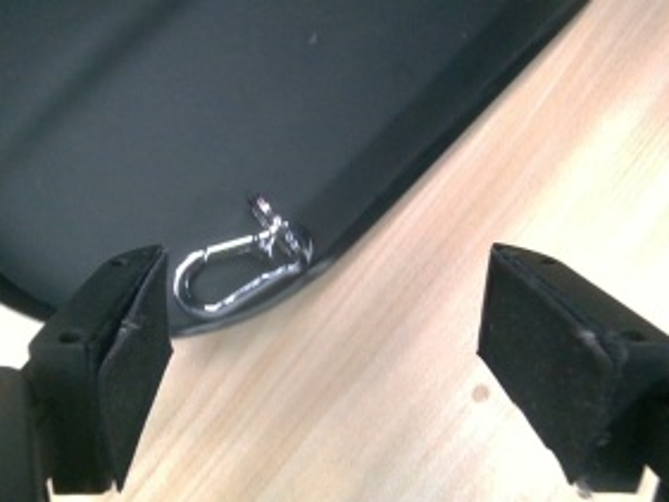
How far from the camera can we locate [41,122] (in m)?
0.16

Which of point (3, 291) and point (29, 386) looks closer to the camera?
point (29, 386)

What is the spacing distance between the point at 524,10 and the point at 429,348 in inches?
5.34

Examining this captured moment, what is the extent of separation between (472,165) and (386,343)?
0.240ft

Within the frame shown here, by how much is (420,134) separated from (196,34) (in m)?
0.09

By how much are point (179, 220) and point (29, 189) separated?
0.164ft

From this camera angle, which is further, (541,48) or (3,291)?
(541,48)

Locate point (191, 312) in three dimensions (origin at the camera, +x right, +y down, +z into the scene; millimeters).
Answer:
(-48, 21, 169)

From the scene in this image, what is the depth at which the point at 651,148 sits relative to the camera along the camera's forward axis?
0.711 feet

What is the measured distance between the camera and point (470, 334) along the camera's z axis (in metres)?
0.19

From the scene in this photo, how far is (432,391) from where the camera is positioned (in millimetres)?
187

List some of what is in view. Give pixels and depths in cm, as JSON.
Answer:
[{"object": "black oval tray", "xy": [129, 105], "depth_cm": 17.0}, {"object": "small silver snap clasp", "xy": [239, 272], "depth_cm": 17.3}]

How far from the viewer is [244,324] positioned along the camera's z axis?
173 millimetres

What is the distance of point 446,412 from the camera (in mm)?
187

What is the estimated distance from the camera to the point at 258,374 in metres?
0.17

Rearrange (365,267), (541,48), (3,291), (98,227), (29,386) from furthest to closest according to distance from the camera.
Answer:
(541,48)
(365,267)
(98,227)
(3,291)
(29,386)

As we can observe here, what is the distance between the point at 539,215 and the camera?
0.20 m

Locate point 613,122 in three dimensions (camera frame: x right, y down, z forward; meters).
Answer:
(0.108, -0.050, 0.214)
